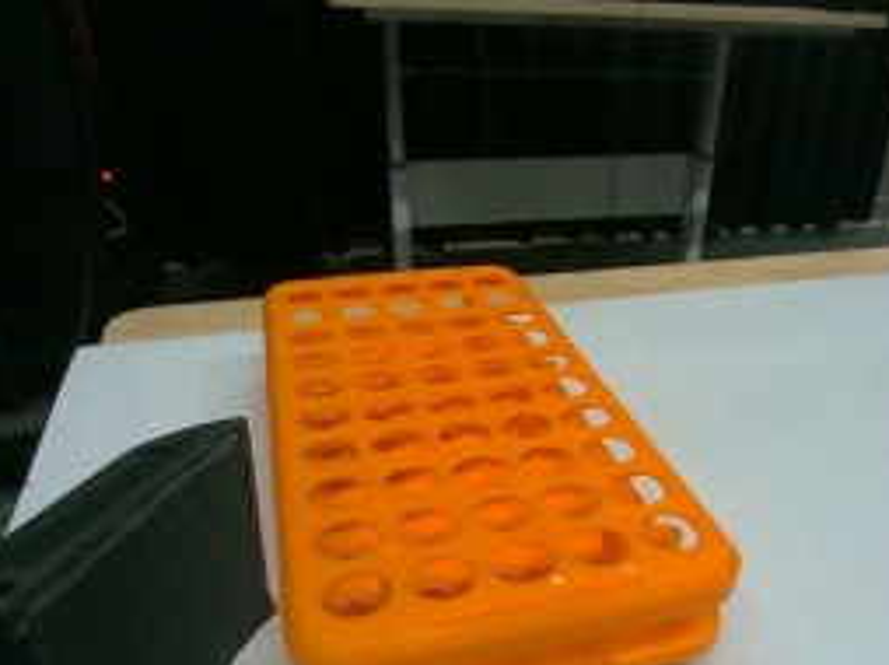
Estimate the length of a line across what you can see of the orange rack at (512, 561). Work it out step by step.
True span ~ 12.5 cm
Edge pixels: (276, 517), (681, 480)
Span in the image = sqrt((681 - 276)**2 + (517 - 480)**2) = 407 px
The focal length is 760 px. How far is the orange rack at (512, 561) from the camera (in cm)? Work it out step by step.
Depth = focal length * true span / span in the image = 760 * 12.5 / 407 = 23.3 cm
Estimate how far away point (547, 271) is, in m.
2.163
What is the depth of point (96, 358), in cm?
39.4
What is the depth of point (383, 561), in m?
0.211
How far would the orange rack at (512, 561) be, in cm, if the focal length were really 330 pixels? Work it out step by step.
Depth = focal length * true span / span in the image = 330 * 12.5 / 407 = 10.1 cm
